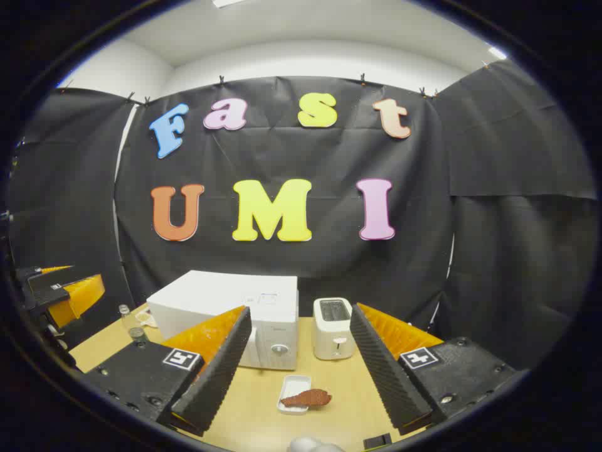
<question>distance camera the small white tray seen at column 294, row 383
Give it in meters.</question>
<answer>approx. 0.38 meters</answer>
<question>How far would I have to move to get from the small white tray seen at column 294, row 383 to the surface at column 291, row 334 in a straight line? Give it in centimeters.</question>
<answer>approx. 19 centimeters</answer>
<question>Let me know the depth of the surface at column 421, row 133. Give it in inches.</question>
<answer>approx. 32 inches</answer>
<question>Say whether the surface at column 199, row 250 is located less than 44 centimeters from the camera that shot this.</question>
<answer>nope</answer>
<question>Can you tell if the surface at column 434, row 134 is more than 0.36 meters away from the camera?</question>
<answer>yep</answer>
